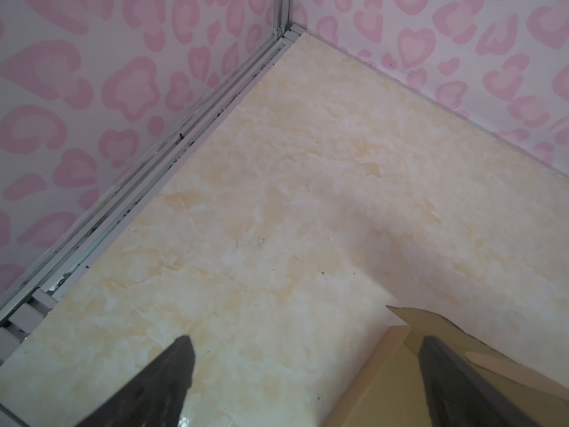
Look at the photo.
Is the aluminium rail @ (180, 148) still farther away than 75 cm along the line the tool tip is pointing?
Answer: Nope.
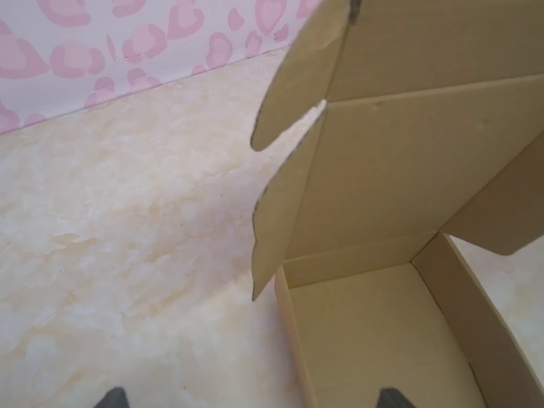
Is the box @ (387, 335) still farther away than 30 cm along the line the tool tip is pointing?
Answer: Nope.
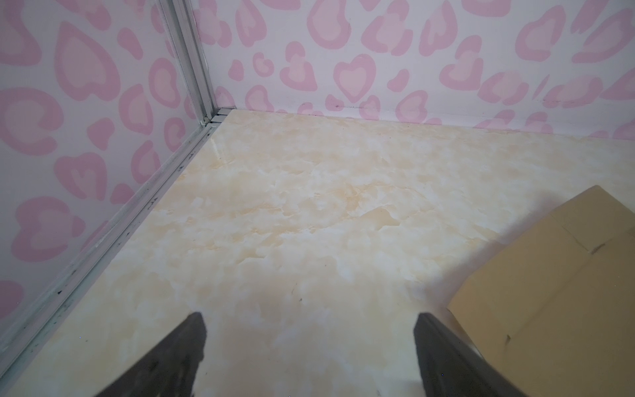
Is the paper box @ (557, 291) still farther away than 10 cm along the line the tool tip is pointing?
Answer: Nope.
